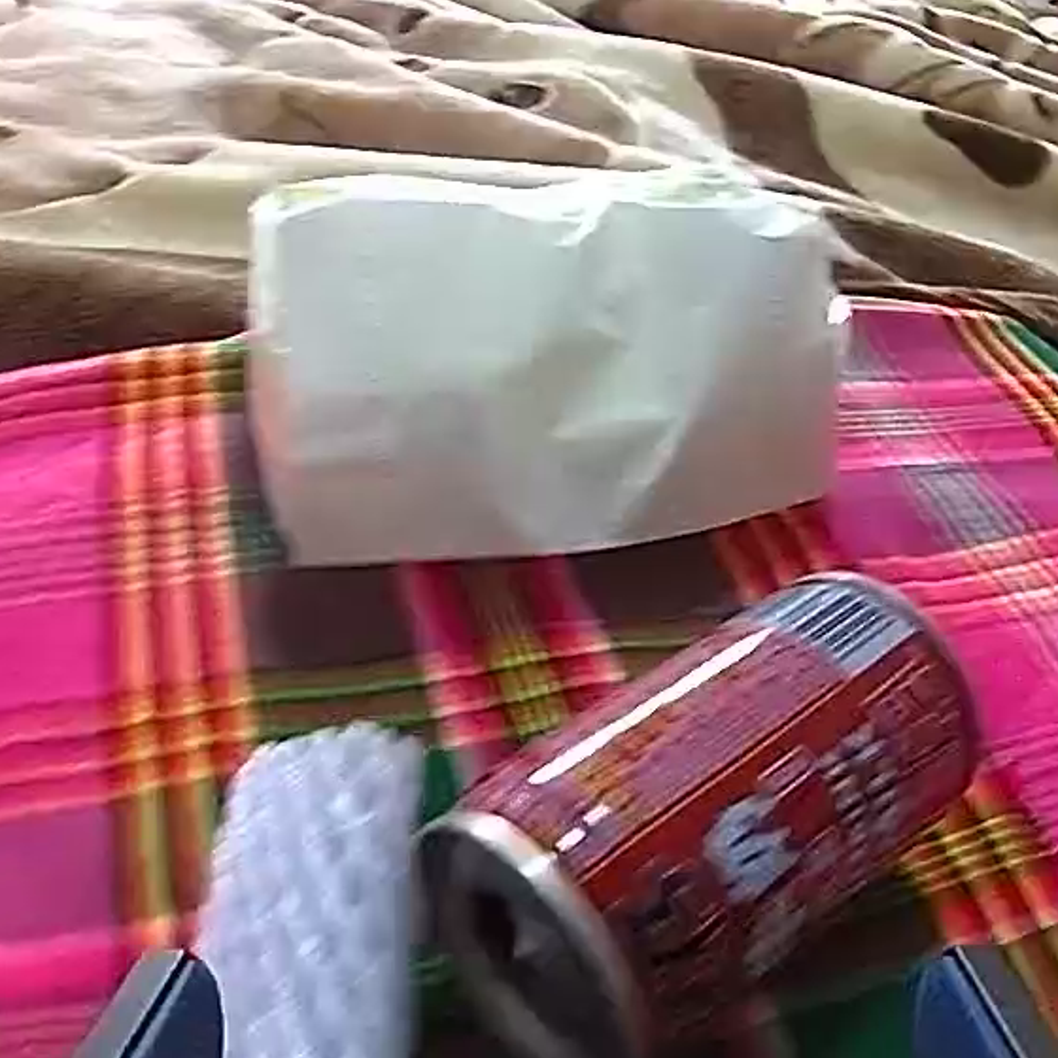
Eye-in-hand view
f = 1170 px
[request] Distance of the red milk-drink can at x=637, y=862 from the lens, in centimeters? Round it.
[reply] 15 cm
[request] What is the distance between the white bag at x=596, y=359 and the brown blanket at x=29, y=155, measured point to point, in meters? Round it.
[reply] 0.44 m
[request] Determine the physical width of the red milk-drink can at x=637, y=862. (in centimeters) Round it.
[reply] 4 cm
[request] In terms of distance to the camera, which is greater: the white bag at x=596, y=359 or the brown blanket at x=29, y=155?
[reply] The brown blanket
